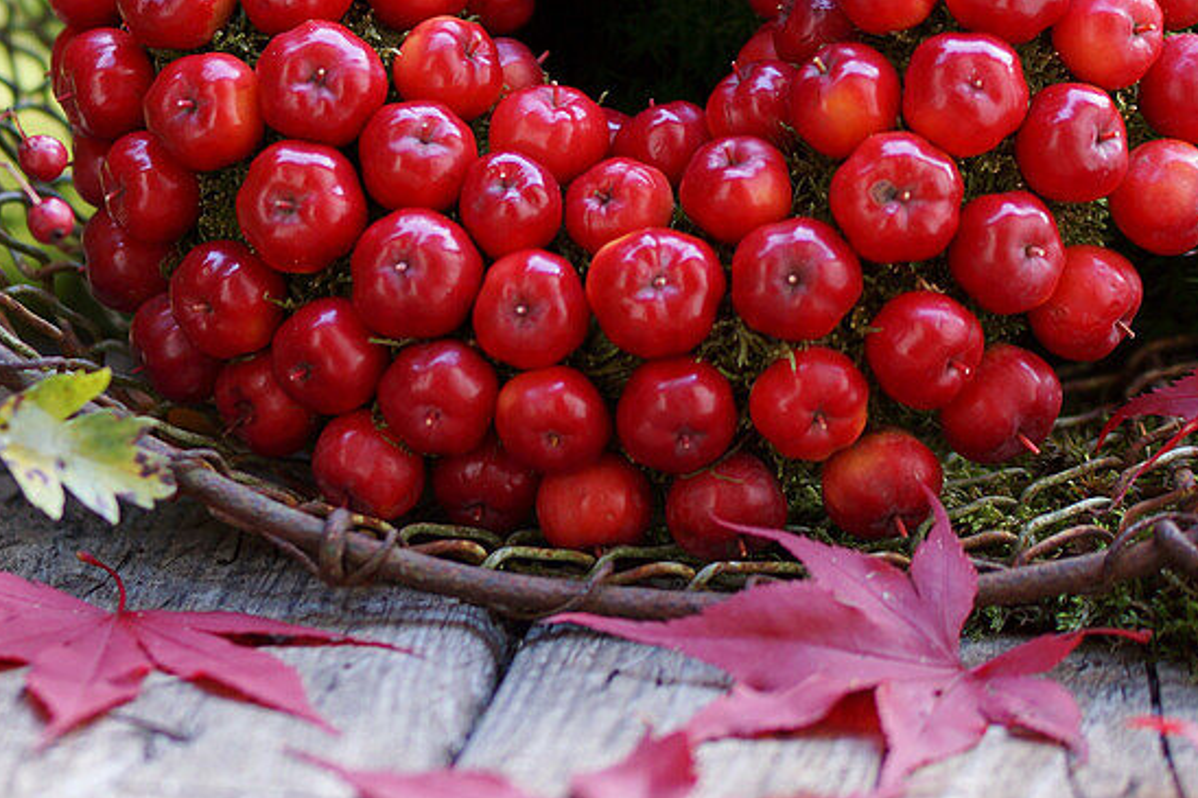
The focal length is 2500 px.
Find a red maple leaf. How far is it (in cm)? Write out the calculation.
Location: (868, 656)
Opposite edges: (560, 617), (1129, 632)
Size in the image = sqrt((1129 - 560)^2 + (632 - 617)^2) = 569 px
Physical size: about 9.3 cm
Distance = focal length * physical size / size in the image = 2500 * 9.3 / 569 = 40.9 cm
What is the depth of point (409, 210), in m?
0.453
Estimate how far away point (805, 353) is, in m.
0.444
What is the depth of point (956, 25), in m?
0.456
